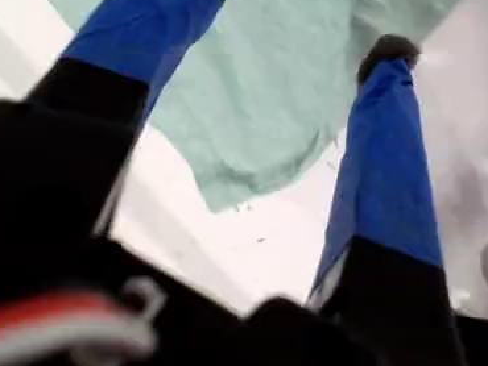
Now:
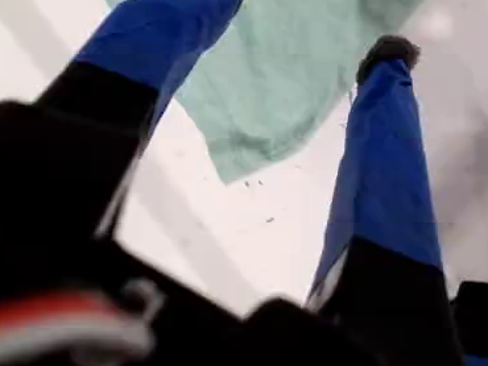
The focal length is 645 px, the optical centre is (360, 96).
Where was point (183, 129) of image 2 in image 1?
[171, 160]
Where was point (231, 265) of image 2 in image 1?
[225, 276]
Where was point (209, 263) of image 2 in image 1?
[203, 274]
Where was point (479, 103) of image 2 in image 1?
[462, 151]
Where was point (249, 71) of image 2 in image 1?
[234, 112]
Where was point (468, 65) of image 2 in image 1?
[452, 117]
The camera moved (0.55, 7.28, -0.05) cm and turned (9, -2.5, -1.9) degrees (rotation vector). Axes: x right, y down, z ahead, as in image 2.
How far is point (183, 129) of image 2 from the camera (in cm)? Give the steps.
Same point in image 1: (171, 160)
Lens distortion: small
Corrected for the turn = (171, 160) rotated by (-9, 2.5, 1.9) degrees = (193, 257)
Shift in y = 257 - 129 = 128 px
Pixels from centre = 257 - 96 = 161 px
Depth = (focal length × move down - pixels from centre × move ahead) / shift = (645 × 7.28 - 161 × (-0.05)) / 128 = (4695.6 - (-8.05)) / 128 = 4703.65 / 128 = 36.7 cm
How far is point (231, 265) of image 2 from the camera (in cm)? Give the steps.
Same point in image 1: (225, 276)
Lens distortion: small
Corrected for the turn = (225, 276) rotated by (-9, 2.5, 1.9) degrees = (239, 385)
Shift in y = 385 - 265 = 120 px
Pixels from centre = 385 - 96 = 289 px
Depth = (focal length × move down - pixels from centre × move ahead) / shift = (645 × 7.28 - 289 × (-0.05)) / 120 = (4695.6 - (-14.45)) / 120 = 4710.05 / 120 = 39.3 cm
